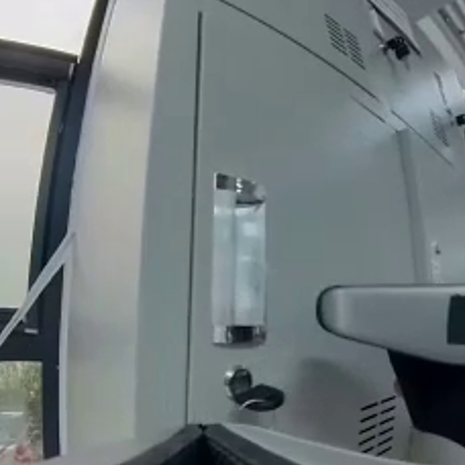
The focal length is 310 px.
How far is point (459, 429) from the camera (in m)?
0.128
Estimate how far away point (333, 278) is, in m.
0.234
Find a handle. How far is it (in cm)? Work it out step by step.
Position in the image: (239, 257)
Endpoints: (237, 344), (241, 178)
Span in pixels = sqrt((241 - 237)^2 + (344 - 178)^2) = 166 px
Actual span: about 10.7 cm
Depth = focal length * actual span / span in pixels = 310 * 10.7 / 166 = 20.0 cm
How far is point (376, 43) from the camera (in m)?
0.362
